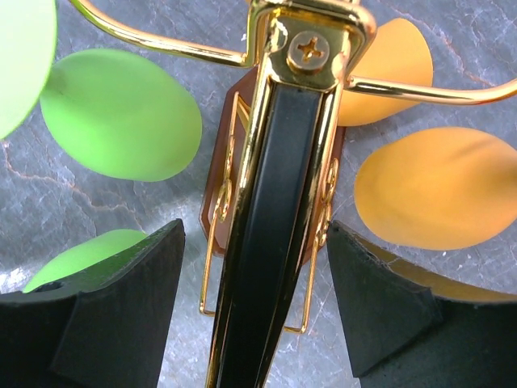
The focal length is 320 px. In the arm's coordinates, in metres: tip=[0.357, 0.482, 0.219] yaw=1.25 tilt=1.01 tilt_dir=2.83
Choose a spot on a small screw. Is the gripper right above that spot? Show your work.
Small screw: at (308, 54)
Going straight down, the gripper lands at: (254, 230)
Offset right in the image ≈ 0.018 m
Offset up in the image ≈ 0.056 m
Image right, in the arm's axes = (cos(yaw), sin(yaw)) = (cos(1.25), sin(1.25)) = (0.315, 0.949)
Image up, in the arm's axes = (-sin(yaw), cos(yaw)) = (-0.949, 0.315)
Move = offset right × image right + offset up × image up = 0.018 × (0.315, 0.949) + 0.056 × (-0.949, 0.315) = (-0.047, 0.035) m
New position = tip + move = (0.357, 0.482) + (-0.047, 0.035) = (0.310, 0.517) m
Length of the move = √((-0.047)² + 0.035²) = 0.059 m
Lined up (within 0.02 m)? 0.059 ≥ 0.02, so no
